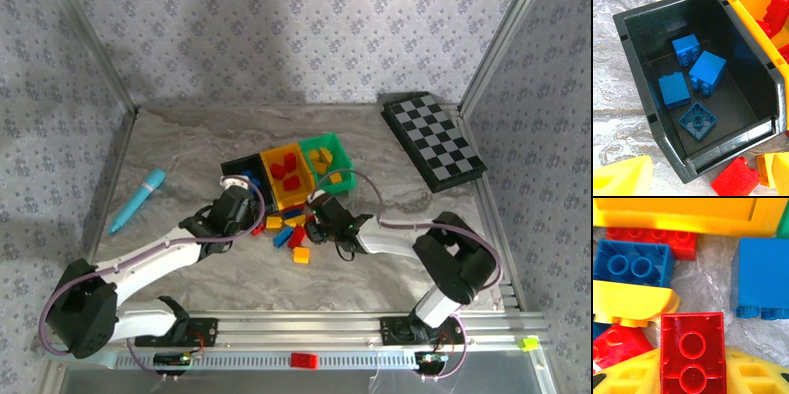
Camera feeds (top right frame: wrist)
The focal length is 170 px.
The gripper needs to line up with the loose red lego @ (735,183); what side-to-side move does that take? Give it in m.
0.024 to the right
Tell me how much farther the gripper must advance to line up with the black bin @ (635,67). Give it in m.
0.078
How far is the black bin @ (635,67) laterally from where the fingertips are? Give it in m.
0.069 to the left
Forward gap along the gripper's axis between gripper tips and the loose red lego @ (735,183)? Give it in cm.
4.0
